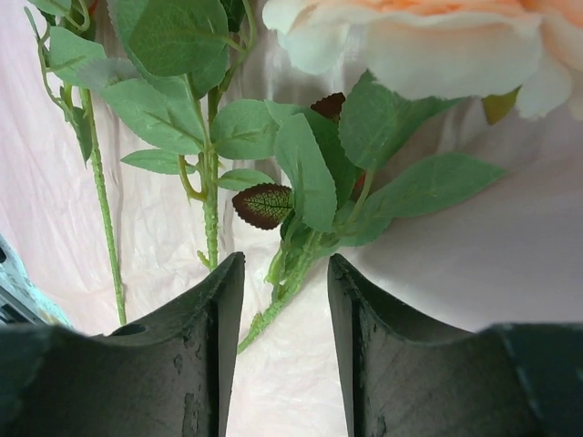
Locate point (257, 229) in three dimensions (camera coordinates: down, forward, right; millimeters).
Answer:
(5, 194, -18)

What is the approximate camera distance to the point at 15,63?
251 millimetres

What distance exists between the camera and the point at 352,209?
118 mm

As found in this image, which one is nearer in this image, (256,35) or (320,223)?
(320,223)

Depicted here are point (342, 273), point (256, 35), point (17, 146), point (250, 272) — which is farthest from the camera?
point (17, 146)

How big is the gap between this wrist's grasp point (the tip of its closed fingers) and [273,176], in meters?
0.04

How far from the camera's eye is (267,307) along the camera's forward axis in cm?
21.8

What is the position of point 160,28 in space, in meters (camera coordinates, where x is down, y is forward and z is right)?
(-0.054, 0.101, -0.037)

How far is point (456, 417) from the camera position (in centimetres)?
4.3

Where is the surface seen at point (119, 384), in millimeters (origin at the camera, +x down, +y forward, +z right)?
(21, 45, -22)

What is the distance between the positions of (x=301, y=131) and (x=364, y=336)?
0.05m

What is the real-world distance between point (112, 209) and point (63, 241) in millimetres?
127

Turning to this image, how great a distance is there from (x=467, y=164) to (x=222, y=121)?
85mm

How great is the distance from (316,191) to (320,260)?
0.08 m

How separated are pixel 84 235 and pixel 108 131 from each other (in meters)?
0.14

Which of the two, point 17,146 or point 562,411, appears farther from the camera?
point 17,146

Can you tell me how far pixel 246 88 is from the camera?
6.12 inches

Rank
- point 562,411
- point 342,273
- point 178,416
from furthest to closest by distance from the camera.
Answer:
1. point 342,273
2. point 178,416
3. point 562,411

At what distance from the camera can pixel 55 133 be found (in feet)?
0.87

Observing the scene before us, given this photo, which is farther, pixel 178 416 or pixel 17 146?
pixel 17 146

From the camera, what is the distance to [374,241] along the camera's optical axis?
6.20 inches

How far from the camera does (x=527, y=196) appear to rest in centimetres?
11.8

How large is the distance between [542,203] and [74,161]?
0.29 meters

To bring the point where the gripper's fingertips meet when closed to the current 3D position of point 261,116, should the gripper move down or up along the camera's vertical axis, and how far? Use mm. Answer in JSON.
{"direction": "up", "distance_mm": 55}

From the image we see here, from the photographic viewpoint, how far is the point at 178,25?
104 millimetres

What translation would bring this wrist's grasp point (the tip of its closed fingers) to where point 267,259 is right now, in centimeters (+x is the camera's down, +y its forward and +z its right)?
(0.4, 5.1, -1.1)

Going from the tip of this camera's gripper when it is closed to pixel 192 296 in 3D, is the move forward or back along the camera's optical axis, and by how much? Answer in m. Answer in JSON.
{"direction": "back", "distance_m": 0.051}
